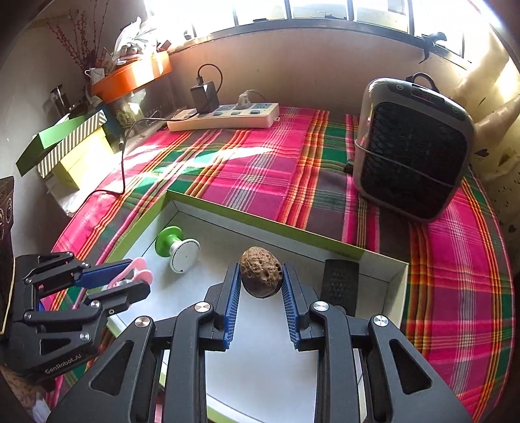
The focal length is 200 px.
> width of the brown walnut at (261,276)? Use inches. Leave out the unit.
0.9
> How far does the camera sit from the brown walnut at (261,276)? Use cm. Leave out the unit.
10.4
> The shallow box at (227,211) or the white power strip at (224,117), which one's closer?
shallow box
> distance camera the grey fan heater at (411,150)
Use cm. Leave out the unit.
12.6
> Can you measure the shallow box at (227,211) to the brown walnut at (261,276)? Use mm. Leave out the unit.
85
